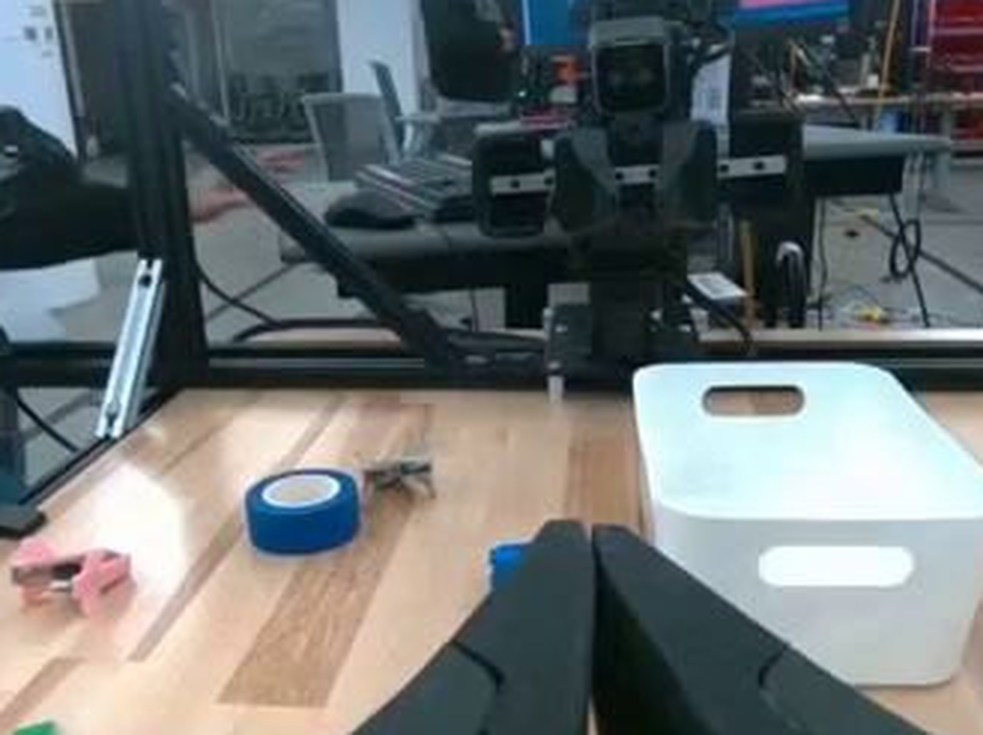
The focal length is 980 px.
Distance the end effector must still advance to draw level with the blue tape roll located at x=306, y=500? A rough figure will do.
39 cm
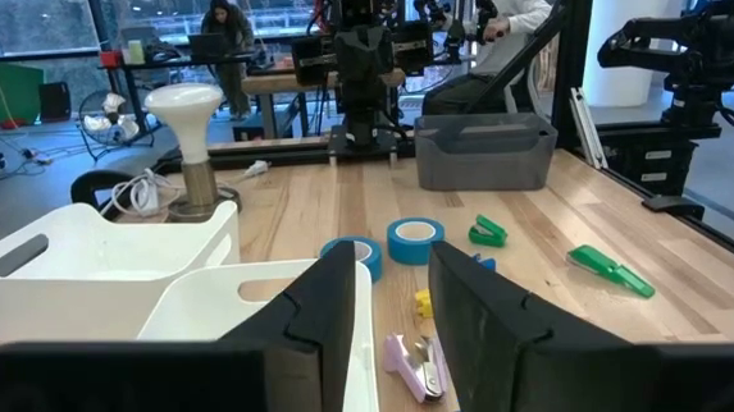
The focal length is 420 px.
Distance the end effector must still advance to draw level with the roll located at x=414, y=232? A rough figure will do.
31 cm
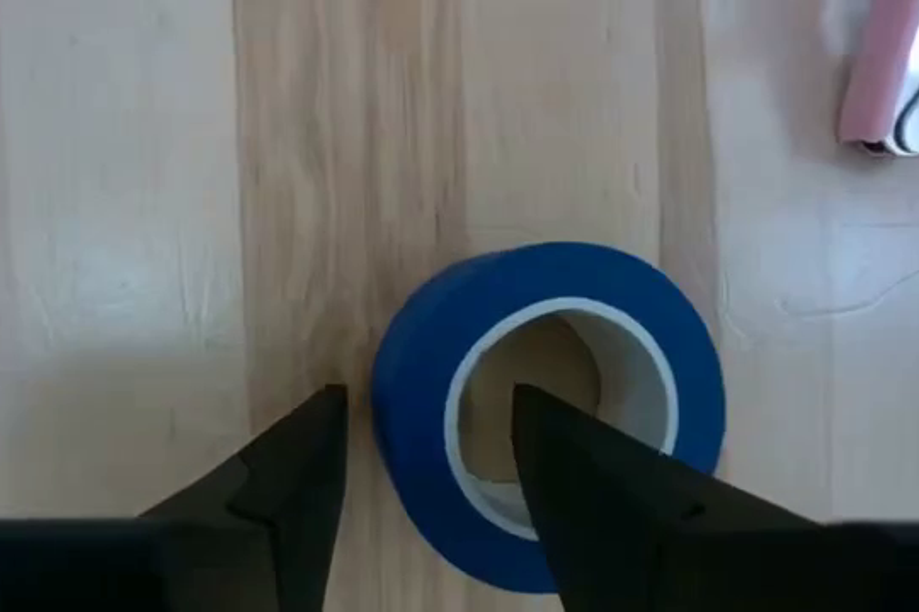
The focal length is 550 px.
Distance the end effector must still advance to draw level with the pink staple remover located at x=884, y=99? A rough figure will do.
3 cm
